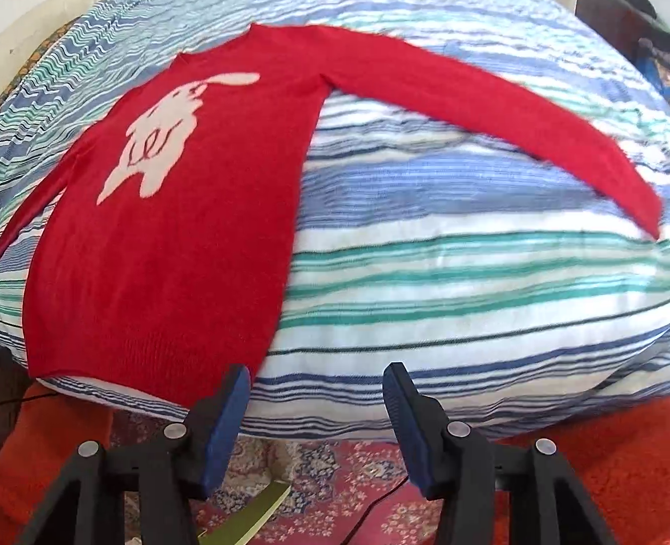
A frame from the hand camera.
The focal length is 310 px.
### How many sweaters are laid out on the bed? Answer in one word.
One

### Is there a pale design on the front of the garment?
Yes, there is a pale design on its front.

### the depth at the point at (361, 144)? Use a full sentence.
The camera depth at the point at (361, 144) is 215 millimeters.

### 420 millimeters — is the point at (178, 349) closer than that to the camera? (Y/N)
Y

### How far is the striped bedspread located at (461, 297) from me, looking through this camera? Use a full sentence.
From the viewpoint of this photo, the striped bedspread located at (461, 297) is 151 millimeters away.

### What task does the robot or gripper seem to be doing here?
It seems to be getting ready to fold or pick up the clothing laid out on the bed.

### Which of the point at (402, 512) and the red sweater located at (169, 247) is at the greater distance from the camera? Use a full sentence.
As for the point at (402, 512) and the red sweater located at (169, 247), the farther away is the point at (402, 512).

